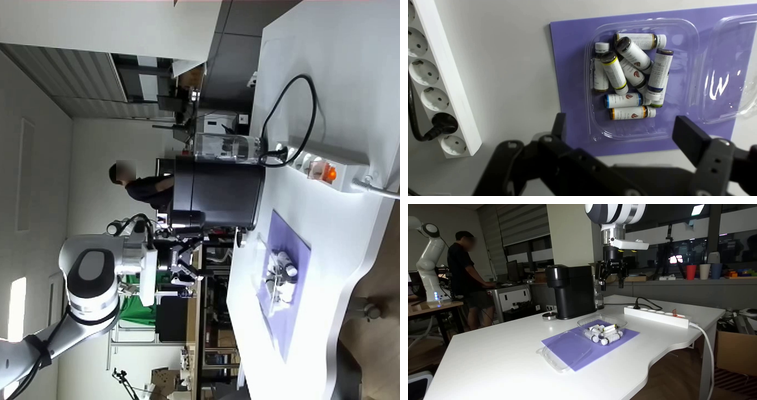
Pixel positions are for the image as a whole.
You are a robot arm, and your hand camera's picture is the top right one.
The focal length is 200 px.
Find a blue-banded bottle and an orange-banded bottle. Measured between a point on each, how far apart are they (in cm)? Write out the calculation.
Blue-banded bottle: pixel (623, 100), depth ≈ 33.2 cm
Orange-banded bottle: pixel (629, 113), depth ≈ 34.1 cm
Offset in the image plane ≈ 2.6 cm
Depth offset = 34.1 - 33.2 = 0.9 cm
Straight-line distance = sqrt(offset in the image plane^2 + depth offset^2) = sqrt(2.6^2 + 0.9^2) = 2.8 cm
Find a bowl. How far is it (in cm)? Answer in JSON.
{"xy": [587, 103], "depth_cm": 35.8}
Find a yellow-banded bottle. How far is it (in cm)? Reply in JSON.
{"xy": [615, 73], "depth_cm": 29.6}
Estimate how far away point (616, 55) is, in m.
0.282
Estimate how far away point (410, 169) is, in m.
0.399
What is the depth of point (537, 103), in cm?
35.6
